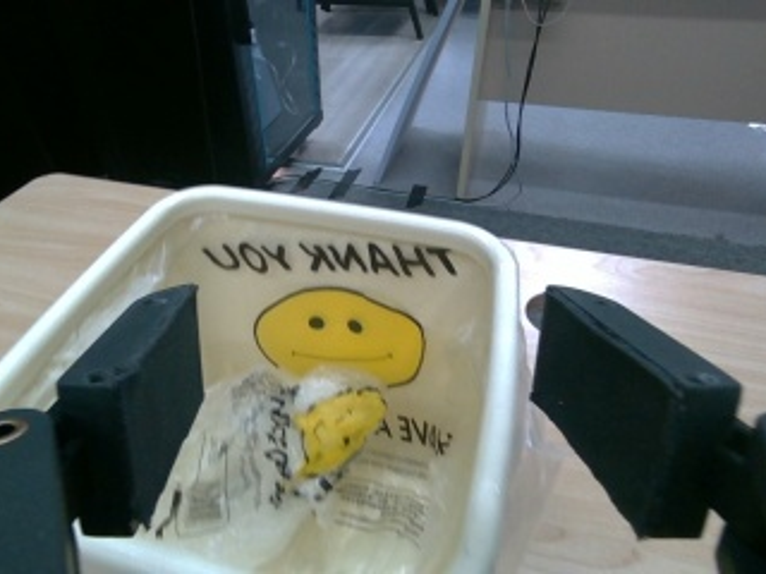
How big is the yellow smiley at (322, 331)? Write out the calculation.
True size ≈ 8.8 cm
Opposite edges: (254, 324), (423, 343)
Size in the image = sqrt((423 - 254)^2 + (343 - 324)^2) = 170 px
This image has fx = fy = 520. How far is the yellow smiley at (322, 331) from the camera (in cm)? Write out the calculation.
Distance = focal length * true size / size in the image = 520 * 8.8 / 170 = 26.9 cm
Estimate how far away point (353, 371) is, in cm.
27.3
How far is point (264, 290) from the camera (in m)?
0.262
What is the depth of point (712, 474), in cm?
6.8
